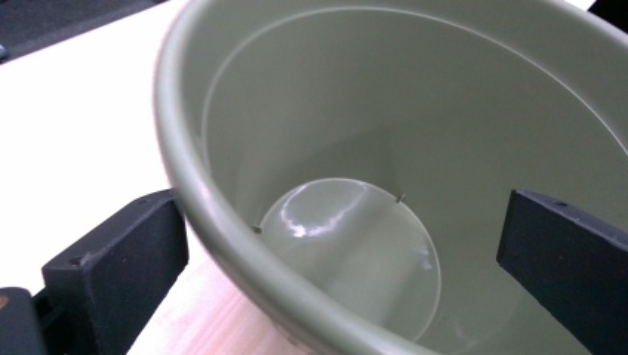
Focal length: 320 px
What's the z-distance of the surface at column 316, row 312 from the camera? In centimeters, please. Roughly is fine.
The camera is separated from the surface at column 316, row 312 by 7 centimeters.
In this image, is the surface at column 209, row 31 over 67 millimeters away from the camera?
Yes
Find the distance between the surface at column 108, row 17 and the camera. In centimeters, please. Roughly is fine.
The surface at column 108, row 17 appears at a camera distance of 150 centimeters.
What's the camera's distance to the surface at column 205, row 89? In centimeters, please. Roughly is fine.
The z-distance from the camera to the surface at column 205, row 89 is 14 centimeters.
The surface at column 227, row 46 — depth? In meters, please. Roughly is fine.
From the lens, the surface at column 227, row 46 is about 0.15 meters away.
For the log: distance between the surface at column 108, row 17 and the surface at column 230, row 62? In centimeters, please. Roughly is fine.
Between the surface at column 108, row 17 and the surface at column 230, row 62, the distance is 177 centimeters.
